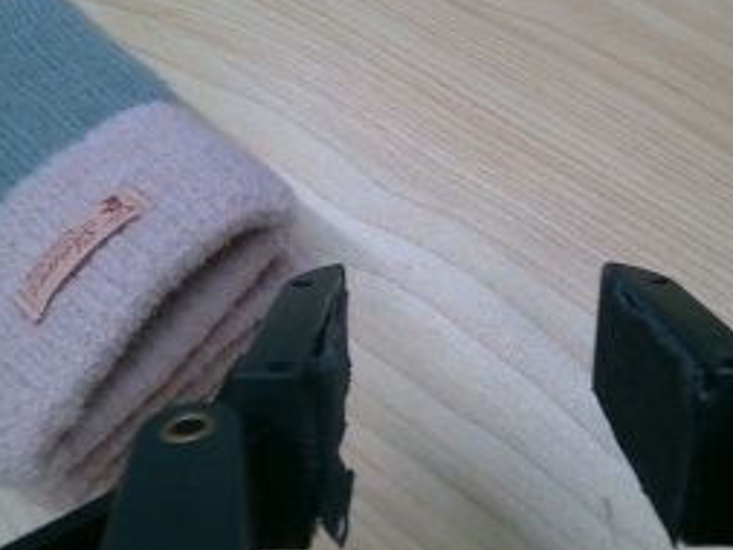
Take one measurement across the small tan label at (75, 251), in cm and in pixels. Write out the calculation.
Physical size ≈ 3.1 cm
Edges: (21, 307), (135, 192)
Apparent size = √((135 − 21)² + (307 − 192)²) = 162 px
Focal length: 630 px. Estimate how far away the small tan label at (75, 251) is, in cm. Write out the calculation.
Depth = focal length × physical size ÷ apparent size = 630 × 3.1 ÷ 162 = 12.1 cm
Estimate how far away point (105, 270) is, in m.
0.12
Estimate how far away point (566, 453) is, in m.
0.15
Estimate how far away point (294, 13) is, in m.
0.22
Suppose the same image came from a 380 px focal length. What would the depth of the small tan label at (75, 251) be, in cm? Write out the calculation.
Depth = focal length × physical size ÷ apparent size = 380 × 3.1 ÷ 162 = 7.3 cm
